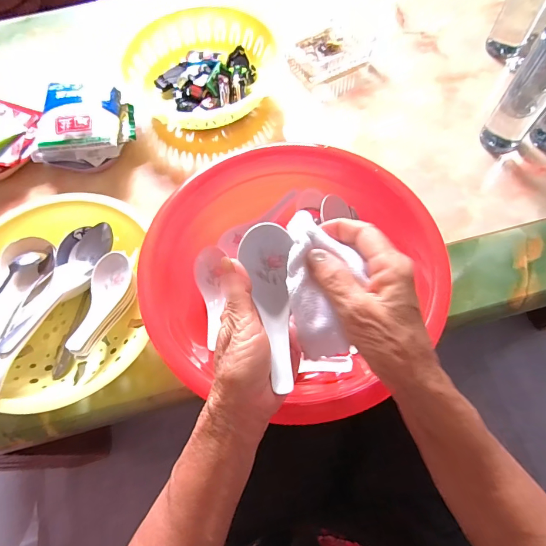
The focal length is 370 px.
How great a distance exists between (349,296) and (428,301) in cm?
15.1

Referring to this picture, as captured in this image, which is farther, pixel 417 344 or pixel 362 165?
pixel 362 165

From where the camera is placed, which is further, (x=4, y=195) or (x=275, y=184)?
(x=4, y=195)

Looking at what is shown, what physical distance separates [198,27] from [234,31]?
0.060m

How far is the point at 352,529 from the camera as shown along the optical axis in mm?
426

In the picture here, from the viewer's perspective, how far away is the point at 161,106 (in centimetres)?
60.0

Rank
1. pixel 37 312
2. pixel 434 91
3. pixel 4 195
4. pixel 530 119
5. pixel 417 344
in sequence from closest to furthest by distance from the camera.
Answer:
pixel 417 344, pixel 37 312, pixel 530 119, pixel 4 195, pixel 434 91

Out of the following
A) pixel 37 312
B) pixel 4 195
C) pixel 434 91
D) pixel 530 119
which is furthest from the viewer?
pixel 434 91

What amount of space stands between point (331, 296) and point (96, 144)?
16.77 inches

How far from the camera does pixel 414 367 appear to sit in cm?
23.9

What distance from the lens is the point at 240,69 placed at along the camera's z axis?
23.61 inches

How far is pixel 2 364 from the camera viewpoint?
0.355 m

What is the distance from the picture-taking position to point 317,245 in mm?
275

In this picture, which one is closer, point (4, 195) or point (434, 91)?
point (4, 195)

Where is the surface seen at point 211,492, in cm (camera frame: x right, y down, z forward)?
(-4.4, 15.8, 25.4)

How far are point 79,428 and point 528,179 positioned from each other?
0.652 meters

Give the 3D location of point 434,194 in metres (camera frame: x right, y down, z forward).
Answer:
(0.226, -0.108, 0.539)

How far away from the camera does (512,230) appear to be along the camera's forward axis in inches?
19.19

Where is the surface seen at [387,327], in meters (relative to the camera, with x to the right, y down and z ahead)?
(0.073, 0.036, 0.240)

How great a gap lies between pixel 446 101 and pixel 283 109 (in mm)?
256

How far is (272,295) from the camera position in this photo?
299 mm

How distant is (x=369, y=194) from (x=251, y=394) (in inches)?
11.02

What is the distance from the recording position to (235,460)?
0.845ft
